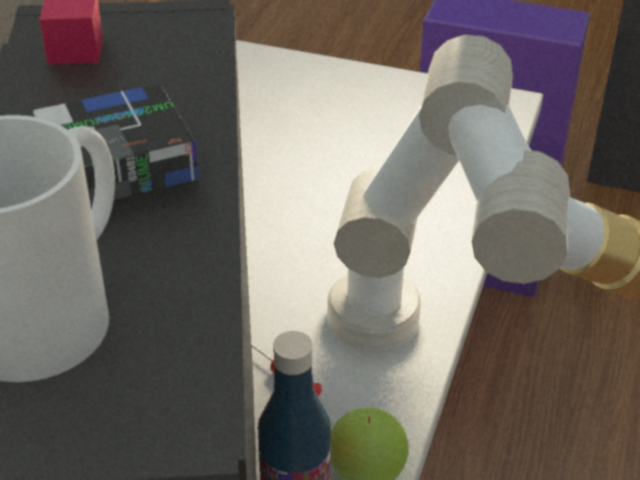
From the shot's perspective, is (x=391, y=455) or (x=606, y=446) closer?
(x=391, y=455)

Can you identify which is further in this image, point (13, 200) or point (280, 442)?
point (280, 442)

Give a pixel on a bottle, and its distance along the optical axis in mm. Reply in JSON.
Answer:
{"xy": [294, 417], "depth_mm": 827}

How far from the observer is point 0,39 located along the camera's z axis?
152.2 cm

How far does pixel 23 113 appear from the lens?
70.6 cm

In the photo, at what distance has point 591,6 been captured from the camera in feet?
10.375

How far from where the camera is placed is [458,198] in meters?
1.323

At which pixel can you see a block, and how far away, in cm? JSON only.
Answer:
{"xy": [71, 31], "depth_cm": 73.9}

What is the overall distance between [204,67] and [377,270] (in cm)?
36.3

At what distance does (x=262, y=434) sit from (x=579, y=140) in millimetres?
1941

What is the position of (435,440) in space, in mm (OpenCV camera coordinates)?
(206, 357, 1892)

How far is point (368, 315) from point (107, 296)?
56.7cm

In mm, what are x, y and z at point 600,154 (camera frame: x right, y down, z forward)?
(640, -195, 2425)

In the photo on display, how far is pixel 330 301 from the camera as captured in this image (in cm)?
112.8

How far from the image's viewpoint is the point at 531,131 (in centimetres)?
145.6

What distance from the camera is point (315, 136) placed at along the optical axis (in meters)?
1.426

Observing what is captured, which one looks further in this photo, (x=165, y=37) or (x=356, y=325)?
(x=356, y=325)

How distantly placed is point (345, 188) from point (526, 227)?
0.520m

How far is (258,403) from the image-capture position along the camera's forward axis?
1.062 metres
